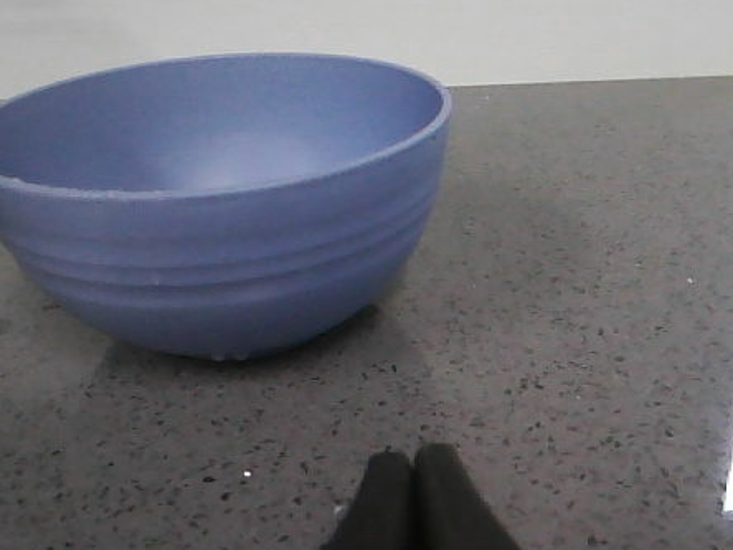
[INFO] estimated depth of pixel (684,23) (metres): 0.537
[INFO] pixel (725,469) depth from viewpoint (metres): 0.205
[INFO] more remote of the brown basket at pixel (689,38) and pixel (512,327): not visible
[INFO] more distant: pixel (472,319) or the lighter blue ribbed bowl at pixel (213,200): pixel (472,319)
